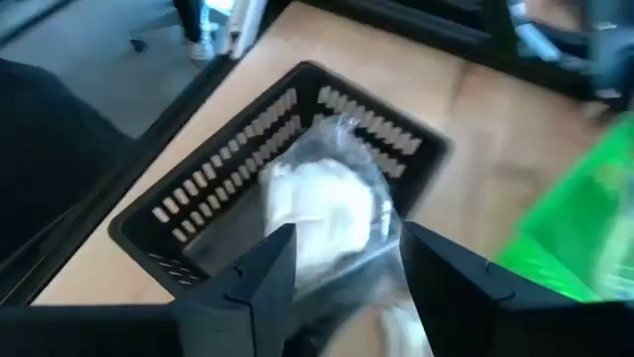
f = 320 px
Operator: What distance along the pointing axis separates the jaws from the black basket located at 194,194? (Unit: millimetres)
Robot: approx. 63 mm
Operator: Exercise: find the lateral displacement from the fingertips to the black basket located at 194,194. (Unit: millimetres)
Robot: left 80 mm
